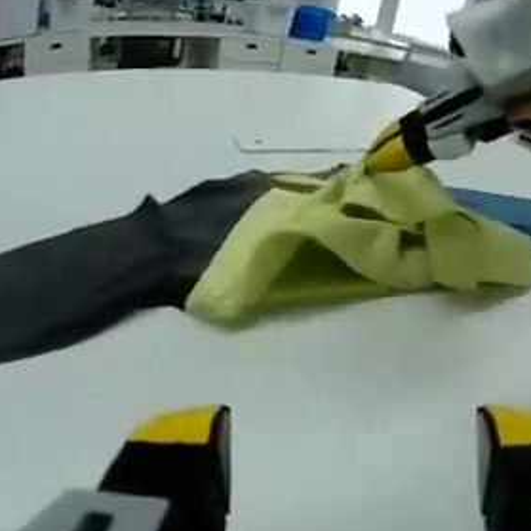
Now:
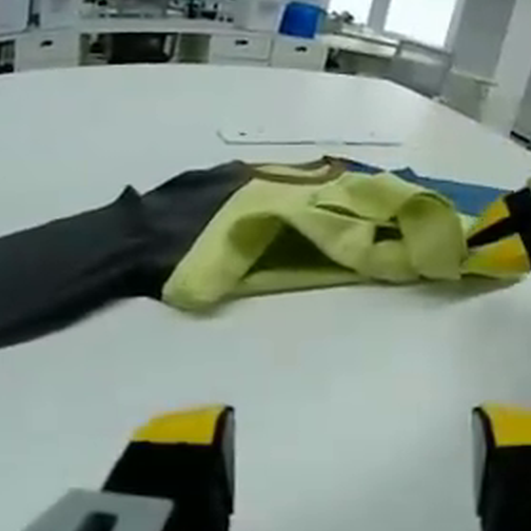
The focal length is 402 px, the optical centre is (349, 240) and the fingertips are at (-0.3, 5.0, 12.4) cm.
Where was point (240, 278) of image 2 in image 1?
[264, 289]
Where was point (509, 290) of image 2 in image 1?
[522, 298]
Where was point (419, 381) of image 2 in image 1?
[436, 390]
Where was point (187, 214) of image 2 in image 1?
[207, 223]
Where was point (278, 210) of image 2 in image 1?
[298, 220]
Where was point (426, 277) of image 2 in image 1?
[444, 286]
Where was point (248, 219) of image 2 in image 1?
[269, 230]
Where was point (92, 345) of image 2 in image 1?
[115, 356]
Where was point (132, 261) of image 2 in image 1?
[154, 271]
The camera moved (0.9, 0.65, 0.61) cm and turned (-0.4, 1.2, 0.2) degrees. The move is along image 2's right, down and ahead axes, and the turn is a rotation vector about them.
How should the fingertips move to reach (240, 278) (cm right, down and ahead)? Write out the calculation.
Same point in image 1: (264, 289)
Lens distortion: too large to triangulate
Depth by eye ≈ 26.7 cm
Right of the camera ≈ -7.5 cm
Down from the camera ≈ 2.6 cm
Offset = (right, down, depth) - fingertips = (-7.5, 2.6, 26.7) - (-0.3, 5.0, 12.4) = (-7.2, -2.4, 14.3) cm
If I closed now, would that point be between the fingertips? no
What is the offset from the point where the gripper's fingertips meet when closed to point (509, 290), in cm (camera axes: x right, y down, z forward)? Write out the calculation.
Same point in image 1: (522, 298)
Lens distortion: too large to triangulate
Depth by eye ≈ 34.8 cm
Right of the camera ≈ 14.7 cm
Down from the camera ≈ 4.6 cm
Offset = (right, down, depth) - fingertips = (14.7, 4.6, 34.8) - (-0.3, 5.0, 12.4) = (15.0, -0.4, 22.4) cm
If I closed now, would that point be between the fingertips? no
